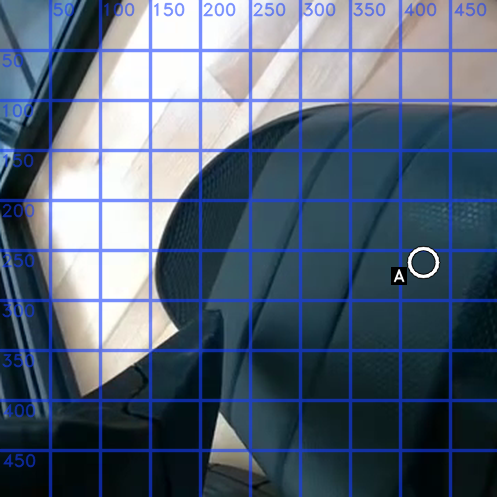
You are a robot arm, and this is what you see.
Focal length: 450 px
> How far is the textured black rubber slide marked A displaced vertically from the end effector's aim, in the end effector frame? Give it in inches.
up 1 in
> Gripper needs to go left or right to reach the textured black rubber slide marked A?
right
